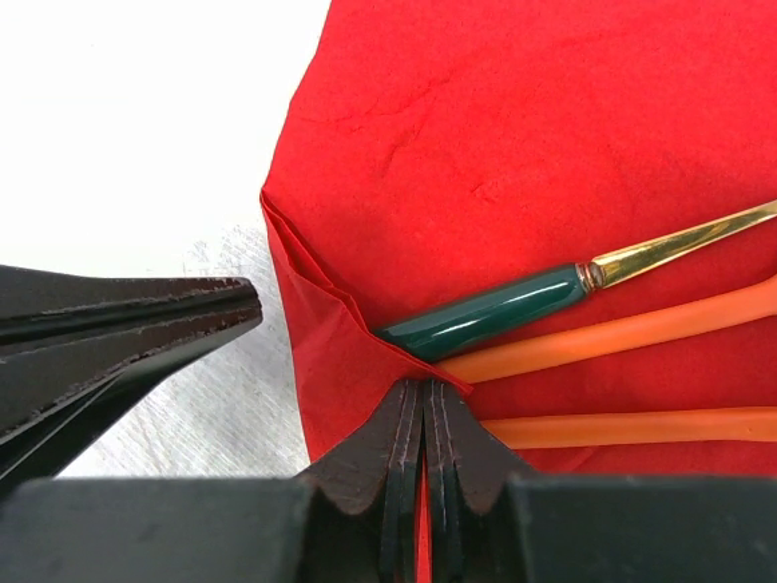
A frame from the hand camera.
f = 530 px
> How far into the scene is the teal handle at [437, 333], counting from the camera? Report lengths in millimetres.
144 millimetres
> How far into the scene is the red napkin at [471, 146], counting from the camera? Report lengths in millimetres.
138 millimetres
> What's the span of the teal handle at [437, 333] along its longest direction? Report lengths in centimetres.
5.2 centimetres
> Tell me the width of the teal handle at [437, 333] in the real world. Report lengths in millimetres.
11 millimetres
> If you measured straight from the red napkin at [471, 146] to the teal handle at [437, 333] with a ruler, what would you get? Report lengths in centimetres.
5.0 centimetres
